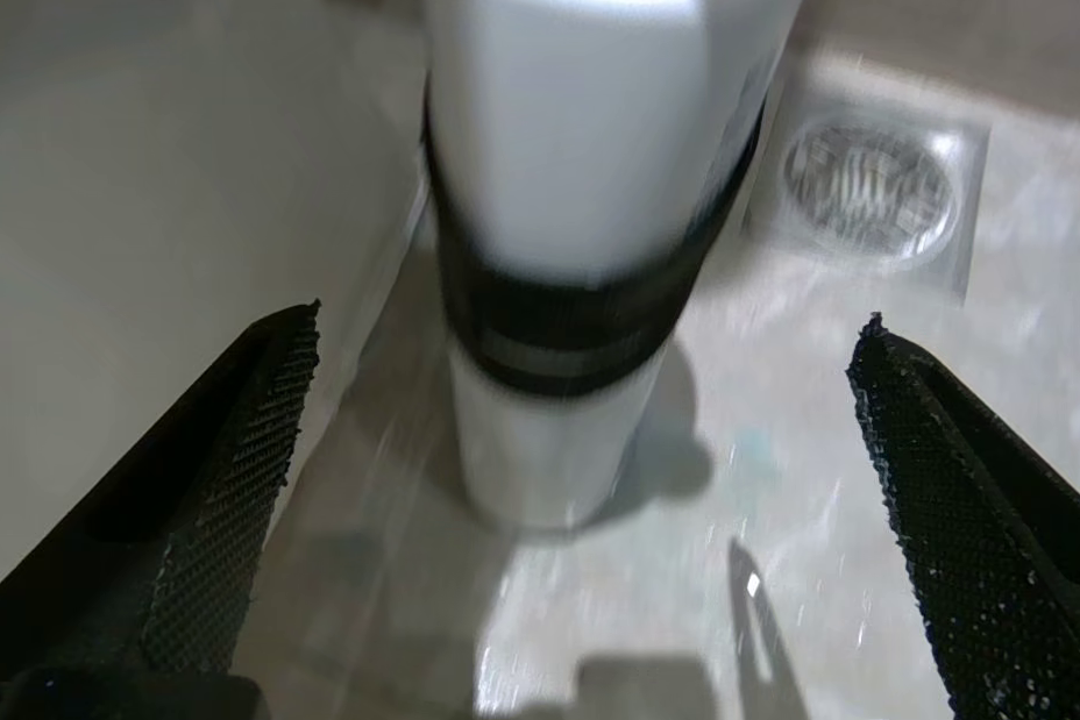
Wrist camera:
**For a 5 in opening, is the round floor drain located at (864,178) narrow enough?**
Yep.

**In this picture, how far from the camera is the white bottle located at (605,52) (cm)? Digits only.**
9.2

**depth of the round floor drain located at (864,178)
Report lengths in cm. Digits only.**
37.9

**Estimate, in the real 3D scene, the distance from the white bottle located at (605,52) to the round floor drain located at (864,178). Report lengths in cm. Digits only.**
33.9

